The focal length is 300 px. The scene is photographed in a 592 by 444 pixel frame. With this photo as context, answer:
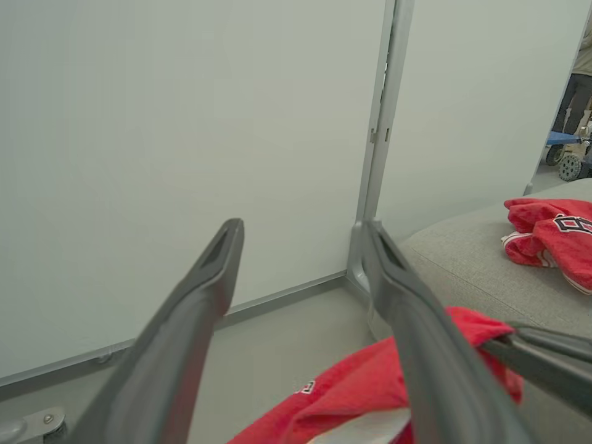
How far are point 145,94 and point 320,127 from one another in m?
0.362

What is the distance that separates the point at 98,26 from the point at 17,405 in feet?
2.343

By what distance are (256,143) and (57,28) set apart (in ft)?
1.155

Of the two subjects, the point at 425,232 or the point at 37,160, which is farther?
the point at 425,232

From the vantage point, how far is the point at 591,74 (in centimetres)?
274.5

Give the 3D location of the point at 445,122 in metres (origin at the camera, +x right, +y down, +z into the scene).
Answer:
(0.447, -0.298, 0.883)

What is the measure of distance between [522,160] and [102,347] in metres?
1.577

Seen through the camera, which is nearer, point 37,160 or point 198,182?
point 37,160

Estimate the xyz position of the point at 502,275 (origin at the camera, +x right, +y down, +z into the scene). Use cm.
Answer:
(32.7, 8.5, 47.2)

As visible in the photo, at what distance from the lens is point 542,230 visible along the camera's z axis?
1.449 ft

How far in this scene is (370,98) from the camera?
2.334 feet

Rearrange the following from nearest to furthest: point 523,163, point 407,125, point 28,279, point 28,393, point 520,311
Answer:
point 520,311
point 28,279
point 28,393
point 407,125
point 523,163

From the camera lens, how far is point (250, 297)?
778 millimetres

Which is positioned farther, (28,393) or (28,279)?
(28,393)

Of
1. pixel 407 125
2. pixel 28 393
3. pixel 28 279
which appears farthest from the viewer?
pixel 407 125

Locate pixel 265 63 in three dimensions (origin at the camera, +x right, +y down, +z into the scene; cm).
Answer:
(-5.6, -29.7, 54.8)

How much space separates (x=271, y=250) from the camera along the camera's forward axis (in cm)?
74.7

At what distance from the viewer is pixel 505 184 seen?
124.5 cm

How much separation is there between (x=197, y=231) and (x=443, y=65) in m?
0.756

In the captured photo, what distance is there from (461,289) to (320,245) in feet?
1.314

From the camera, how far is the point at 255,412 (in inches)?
23.58

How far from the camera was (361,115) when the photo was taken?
28.28 inches

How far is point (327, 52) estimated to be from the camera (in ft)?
1.978
